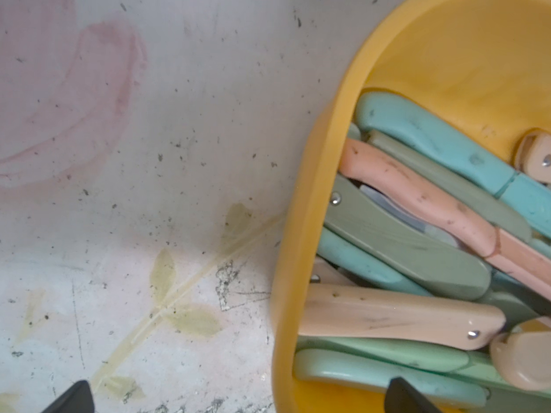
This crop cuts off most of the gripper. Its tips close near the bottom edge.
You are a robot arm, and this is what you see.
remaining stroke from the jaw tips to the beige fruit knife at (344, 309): 34 millimetres.
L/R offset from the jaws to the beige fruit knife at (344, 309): 43 millimetres right.
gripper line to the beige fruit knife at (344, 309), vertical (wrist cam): 5 millimetres up.
